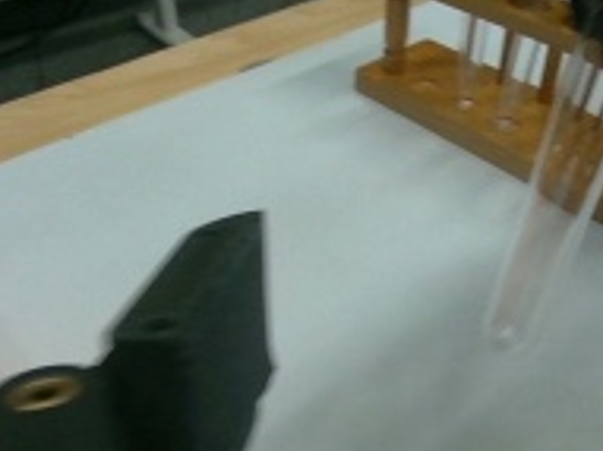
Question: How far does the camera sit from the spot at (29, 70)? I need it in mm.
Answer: ~1796 mm

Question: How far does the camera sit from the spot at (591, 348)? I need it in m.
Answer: ~0.27 m

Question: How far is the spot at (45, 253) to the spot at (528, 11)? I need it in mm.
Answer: ~257 mm

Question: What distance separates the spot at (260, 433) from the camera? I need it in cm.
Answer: ~25 cm

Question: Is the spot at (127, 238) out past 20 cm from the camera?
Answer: yes

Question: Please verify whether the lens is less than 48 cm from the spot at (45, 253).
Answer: yes

